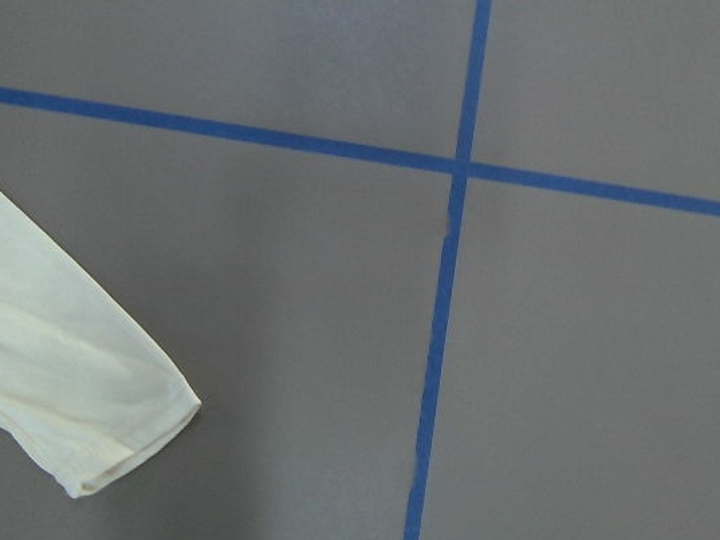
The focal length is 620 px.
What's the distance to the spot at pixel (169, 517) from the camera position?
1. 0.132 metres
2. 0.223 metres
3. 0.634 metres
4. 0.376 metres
4
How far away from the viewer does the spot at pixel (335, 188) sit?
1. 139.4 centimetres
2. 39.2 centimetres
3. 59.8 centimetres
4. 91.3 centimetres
2
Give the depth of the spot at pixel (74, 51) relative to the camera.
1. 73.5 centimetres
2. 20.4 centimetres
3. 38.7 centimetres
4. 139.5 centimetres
3
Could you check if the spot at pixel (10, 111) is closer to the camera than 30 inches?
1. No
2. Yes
2
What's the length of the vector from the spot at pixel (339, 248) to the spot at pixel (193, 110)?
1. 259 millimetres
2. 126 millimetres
2
